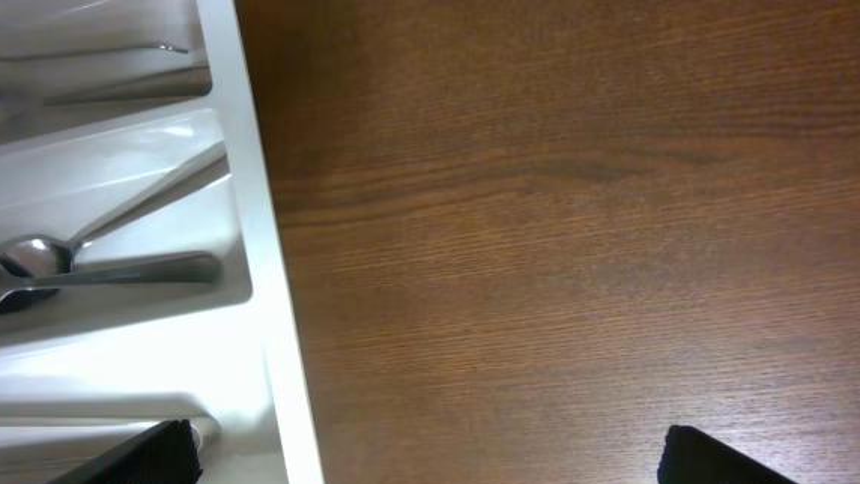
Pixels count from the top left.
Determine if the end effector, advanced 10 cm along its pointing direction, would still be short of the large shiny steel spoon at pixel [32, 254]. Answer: Yep.
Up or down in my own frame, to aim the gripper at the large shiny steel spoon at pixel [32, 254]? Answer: Down.
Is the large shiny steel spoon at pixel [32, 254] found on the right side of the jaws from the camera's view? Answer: Nope.
